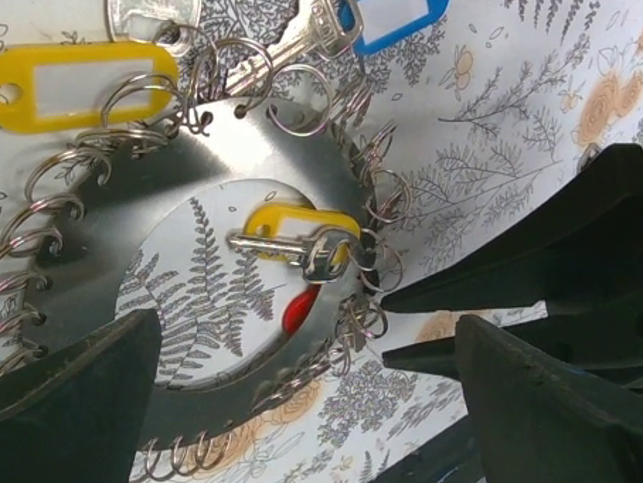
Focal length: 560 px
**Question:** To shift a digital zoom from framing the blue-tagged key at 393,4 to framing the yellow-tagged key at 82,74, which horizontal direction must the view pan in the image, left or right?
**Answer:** left

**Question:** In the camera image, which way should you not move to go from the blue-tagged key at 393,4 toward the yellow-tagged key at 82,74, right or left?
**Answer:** right

